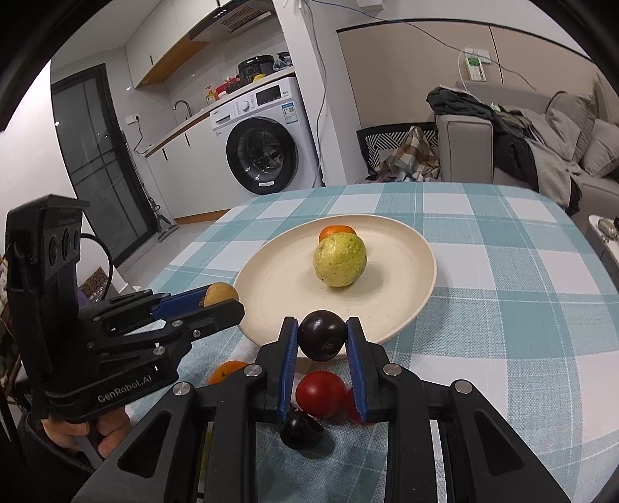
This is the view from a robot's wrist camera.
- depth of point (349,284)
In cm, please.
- ~21.3 centimetres
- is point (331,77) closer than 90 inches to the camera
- Yes
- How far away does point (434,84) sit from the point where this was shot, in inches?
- ~40.1 inches
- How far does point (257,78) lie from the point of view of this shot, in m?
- ~1.015 metres
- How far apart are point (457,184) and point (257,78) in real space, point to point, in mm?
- ~1301 millimetres
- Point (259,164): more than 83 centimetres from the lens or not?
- Yes
